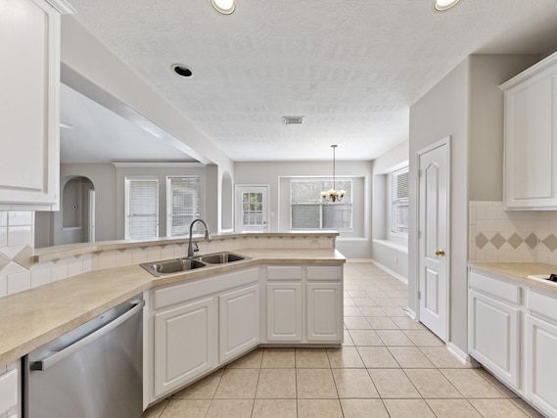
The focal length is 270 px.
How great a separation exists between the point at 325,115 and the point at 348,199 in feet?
13.1

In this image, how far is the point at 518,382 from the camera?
174cm

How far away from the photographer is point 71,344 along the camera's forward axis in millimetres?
1194

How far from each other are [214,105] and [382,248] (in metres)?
4.94

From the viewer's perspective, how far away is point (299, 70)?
2538 mm

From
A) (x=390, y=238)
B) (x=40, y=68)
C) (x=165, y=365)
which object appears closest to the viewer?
(x=40, y=68)

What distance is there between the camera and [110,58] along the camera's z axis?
2253 mm

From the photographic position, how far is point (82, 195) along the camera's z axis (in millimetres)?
7423

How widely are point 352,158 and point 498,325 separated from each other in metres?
5.32

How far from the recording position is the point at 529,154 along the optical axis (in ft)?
6.52

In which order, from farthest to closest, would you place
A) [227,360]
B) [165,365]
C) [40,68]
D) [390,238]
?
[390,238] → [227,360] → [165,365] → [40,68]

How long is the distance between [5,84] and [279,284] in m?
2.18

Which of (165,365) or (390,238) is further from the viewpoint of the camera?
(390,238)

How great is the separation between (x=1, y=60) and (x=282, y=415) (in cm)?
236

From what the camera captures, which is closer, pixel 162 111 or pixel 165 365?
pixel 165 365

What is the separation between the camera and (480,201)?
224 centimetres

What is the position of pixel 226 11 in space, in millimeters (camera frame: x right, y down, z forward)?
(-337, -1307, 1782)

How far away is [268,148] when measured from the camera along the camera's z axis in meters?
5.78

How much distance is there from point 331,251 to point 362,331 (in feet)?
3.18

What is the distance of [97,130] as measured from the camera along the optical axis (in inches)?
196

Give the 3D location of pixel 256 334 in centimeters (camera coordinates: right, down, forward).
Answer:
(-19, 117, 252)

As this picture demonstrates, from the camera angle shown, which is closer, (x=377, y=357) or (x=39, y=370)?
(x=39, y=370)

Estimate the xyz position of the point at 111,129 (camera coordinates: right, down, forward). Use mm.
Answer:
(-2968, -1417, 4908)
